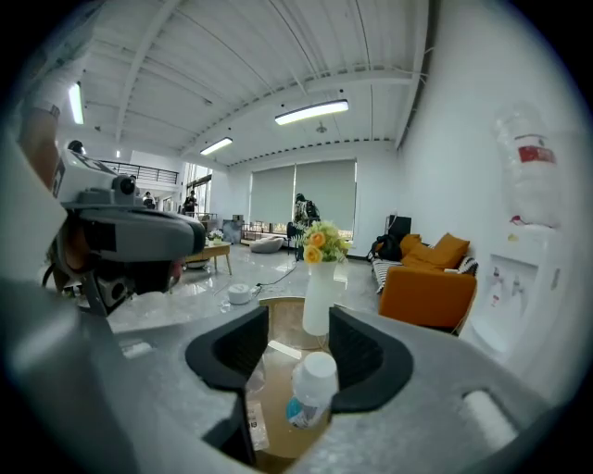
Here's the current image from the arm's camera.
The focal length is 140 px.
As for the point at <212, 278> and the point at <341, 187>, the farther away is the point at <341, 187>.
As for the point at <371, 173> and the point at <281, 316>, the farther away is the point at <371, 173>.
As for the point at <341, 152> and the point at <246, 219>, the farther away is the point at <246, 219>.
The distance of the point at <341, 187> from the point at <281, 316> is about 3.58m.
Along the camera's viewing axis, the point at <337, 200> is 3.53m out.
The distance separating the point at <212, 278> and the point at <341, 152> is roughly 3.98m.
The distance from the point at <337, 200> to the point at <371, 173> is 1.09m.
